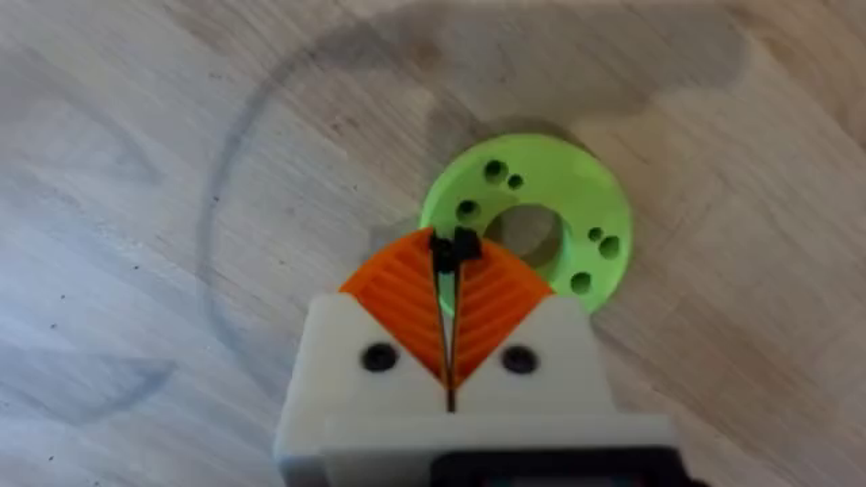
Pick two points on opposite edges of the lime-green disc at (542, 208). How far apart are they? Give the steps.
True size ≈ 8.9 cm
Edges: (452, 163), (630, 252)
Apparent size = √((630 − 452)² + (252 − 163)²) = 199 px
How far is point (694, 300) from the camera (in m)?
0.24
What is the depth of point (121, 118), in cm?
20.5
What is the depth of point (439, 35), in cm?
20.4
